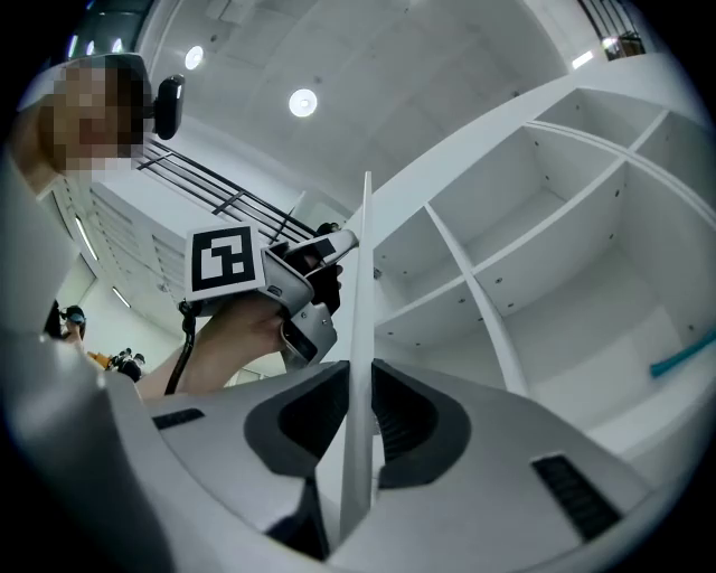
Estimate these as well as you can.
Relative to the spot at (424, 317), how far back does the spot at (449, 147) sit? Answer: Roughly 0.665 m
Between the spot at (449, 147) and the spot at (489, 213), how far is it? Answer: Roughly 1.032 m
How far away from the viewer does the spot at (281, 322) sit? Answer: Roughly 0.153 m
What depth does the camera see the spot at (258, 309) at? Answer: Roughly 0.139 m
